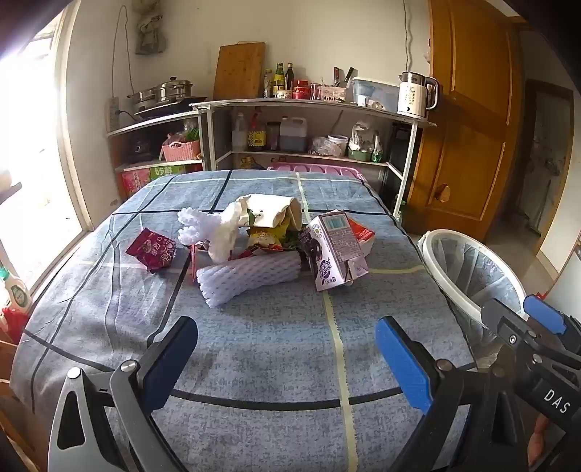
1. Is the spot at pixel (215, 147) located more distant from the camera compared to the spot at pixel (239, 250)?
yes
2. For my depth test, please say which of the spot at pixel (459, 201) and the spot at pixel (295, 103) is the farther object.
spot at pixel (459, 201)
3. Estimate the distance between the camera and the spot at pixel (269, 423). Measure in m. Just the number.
0.13
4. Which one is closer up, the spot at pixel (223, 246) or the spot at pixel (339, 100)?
spot at pixel (223, 246)
